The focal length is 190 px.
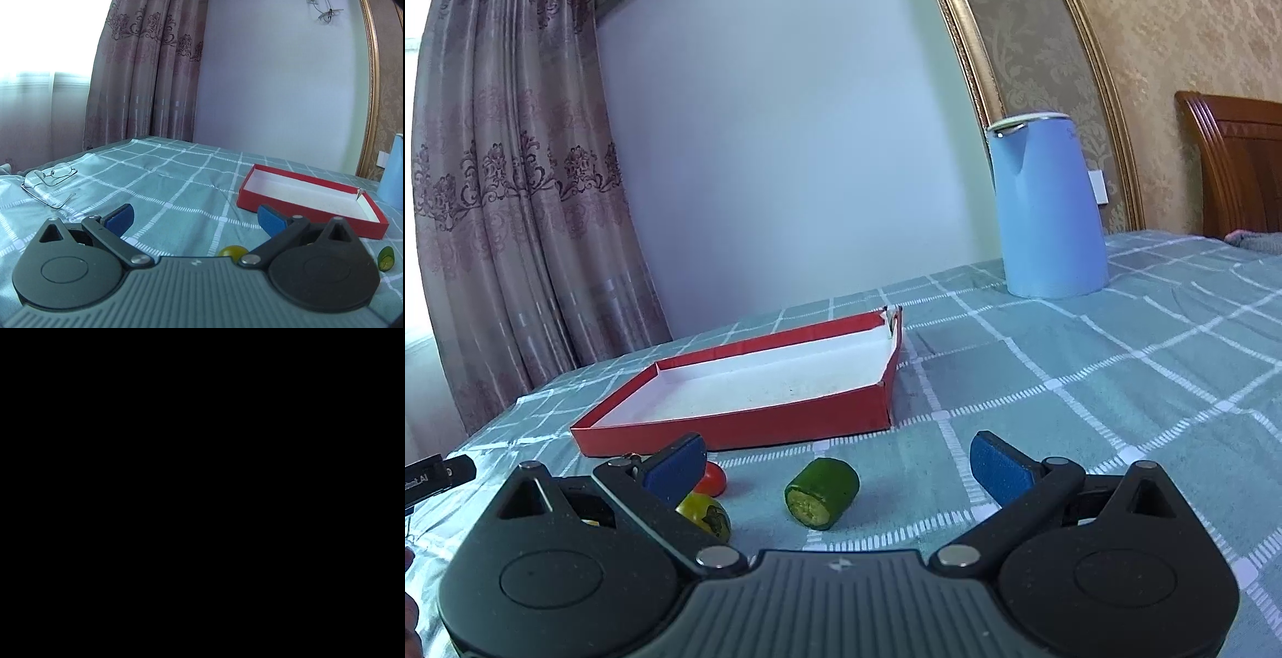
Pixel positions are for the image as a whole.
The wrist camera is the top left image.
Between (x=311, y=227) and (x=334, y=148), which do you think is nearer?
(x=311, y=227)

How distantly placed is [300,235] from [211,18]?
1607 mm

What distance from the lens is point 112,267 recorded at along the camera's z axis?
2.07 inches

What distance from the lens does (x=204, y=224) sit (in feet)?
0.823

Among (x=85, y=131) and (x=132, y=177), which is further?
(x=85, y=131)

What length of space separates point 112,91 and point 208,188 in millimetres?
776

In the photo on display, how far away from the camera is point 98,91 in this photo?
736mm

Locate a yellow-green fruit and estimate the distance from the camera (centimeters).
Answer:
[233, 251], 16.7 centimeters

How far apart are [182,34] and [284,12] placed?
76.6cm

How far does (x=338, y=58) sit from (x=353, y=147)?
1.905 ft

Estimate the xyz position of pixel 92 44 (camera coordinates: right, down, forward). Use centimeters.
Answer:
(-49.7, -55.5, 67.4)

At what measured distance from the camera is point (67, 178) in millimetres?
305

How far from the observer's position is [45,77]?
56.9 centimetres

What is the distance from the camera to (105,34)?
654 mm

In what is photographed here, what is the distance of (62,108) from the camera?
2.287 ft

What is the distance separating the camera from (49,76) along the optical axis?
58.4cm

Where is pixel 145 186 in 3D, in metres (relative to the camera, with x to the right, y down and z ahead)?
(-0.095, 0.048, 0.338)

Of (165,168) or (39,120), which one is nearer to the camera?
(165,168)
